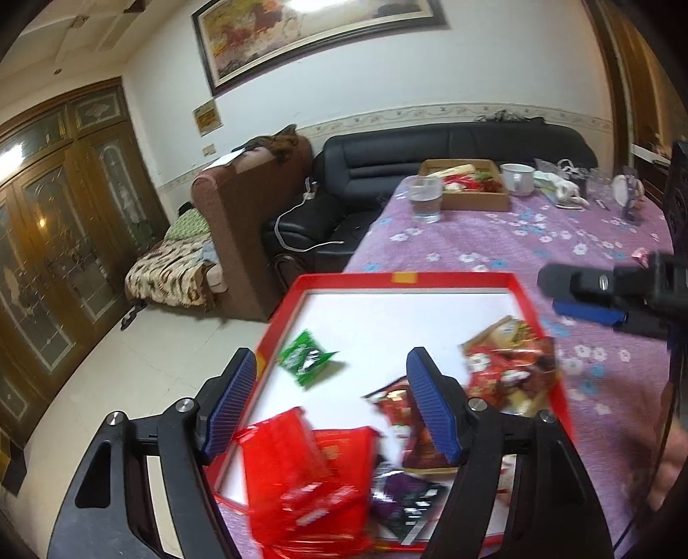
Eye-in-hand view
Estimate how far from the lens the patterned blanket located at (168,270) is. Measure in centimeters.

167.3 cm

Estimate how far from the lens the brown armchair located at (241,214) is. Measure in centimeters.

123.5 cm

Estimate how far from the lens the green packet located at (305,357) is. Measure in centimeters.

23.3 cm

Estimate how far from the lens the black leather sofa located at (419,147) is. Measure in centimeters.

134.2 cm

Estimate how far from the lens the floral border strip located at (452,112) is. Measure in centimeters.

132.9 cm

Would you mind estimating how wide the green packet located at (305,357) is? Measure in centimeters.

3.9 cm

